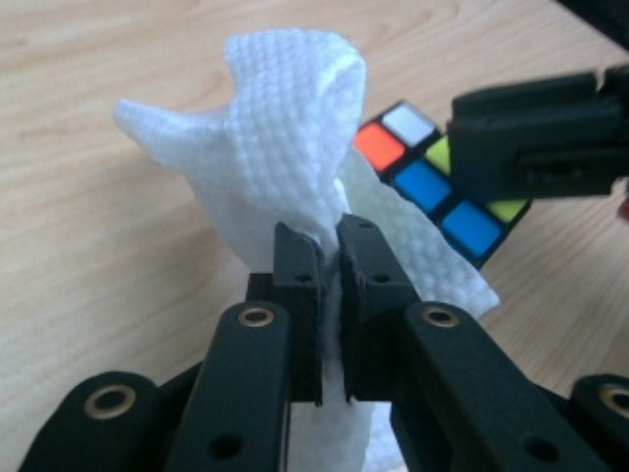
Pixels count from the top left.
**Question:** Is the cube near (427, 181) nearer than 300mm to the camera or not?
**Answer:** Yes.

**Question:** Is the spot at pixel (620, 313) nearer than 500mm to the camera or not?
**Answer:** Yes.

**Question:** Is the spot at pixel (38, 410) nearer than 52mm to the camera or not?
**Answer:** No.

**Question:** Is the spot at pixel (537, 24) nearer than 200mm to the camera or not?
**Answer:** No.

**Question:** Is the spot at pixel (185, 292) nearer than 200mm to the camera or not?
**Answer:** Yes.

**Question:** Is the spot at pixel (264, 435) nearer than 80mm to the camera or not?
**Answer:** Yes.

